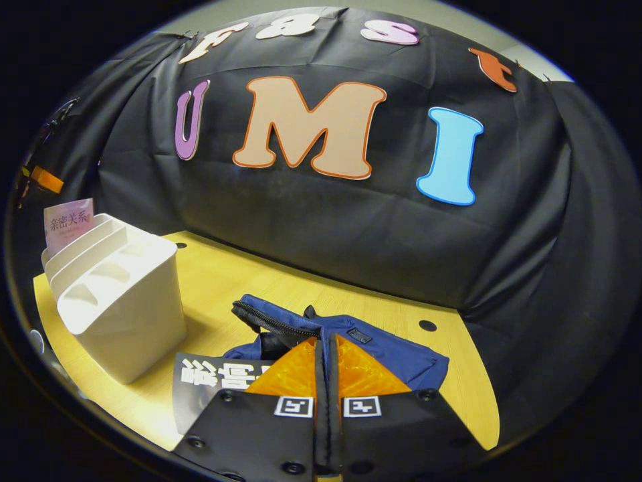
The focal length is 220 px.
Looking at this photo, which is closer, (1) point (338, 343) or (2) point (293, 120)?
(1) point (338, 343)

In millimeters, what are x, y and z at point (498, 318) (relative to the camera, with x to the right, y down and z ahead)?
(694, 337, 559)

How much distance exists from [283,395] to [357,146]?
22.97 inches

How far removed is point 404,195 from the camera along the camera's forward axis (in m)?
0.536

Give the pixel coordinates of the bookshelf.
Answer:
(121, 314)

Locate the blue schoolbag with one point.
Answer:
[368, 348]

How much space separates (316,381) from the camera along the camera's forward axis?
78 mm

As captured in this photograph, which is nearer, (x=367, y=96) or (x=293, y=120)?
(x=367, y=96)

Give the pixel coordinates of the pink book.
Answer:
(68,221)

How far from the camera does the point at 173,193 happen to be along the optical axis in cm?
71.5

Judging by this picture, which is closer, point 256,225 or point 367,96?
point 367,96

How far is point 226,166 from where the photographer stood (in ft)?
2.012

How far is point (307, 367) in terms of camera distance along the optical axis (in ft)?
0.302

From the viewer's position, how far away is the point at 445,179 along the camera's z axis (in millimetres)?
478

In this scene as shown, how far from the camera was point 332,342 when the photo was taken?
0.119 meters

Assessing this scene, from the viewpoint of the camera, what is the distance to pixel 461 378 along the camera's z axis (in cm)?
30.3

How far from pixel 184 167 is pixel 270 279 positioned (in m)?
0.583

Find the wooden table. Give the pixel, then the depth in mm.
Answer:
(235, 281), 568 mm

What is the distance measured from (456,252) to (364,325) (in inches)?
14.59

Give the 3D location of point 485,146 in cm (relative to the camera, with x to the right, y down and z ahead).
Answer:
(44.5, -29.8, 39.3)

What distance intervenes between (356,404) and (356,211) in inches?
22.33
